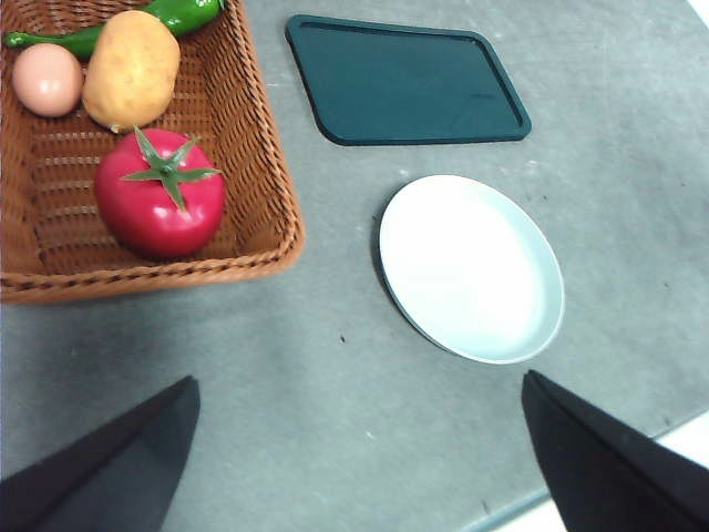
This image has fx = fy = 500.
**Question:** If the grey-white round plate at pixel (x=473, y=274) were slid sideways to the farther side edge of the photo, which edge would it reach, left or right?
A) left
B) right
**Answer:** A) left

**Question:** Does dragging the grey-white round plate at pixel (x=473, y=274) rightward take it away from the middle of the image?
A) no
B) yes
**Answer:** B) yes

